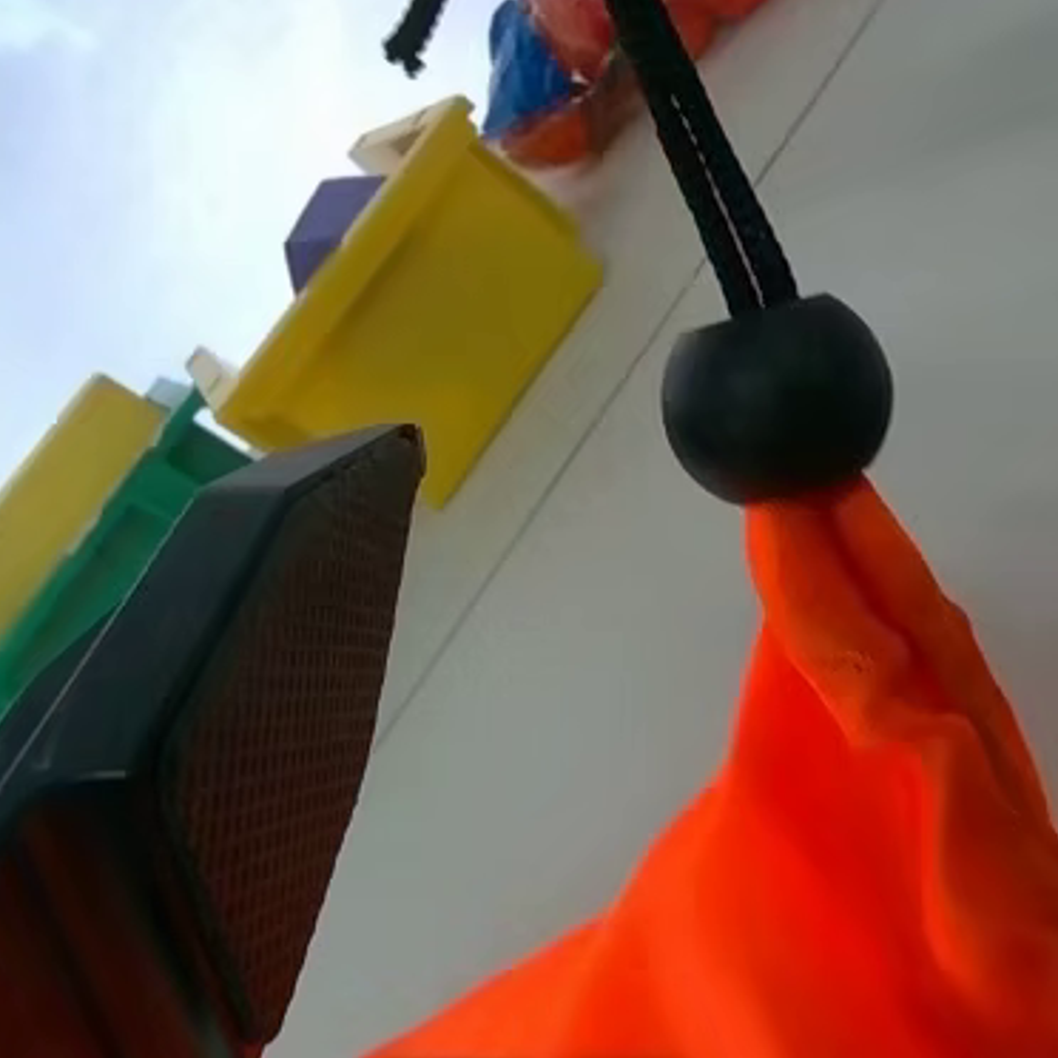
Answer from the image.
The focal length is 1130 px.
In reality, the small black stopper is 2.0 centimeters wide.
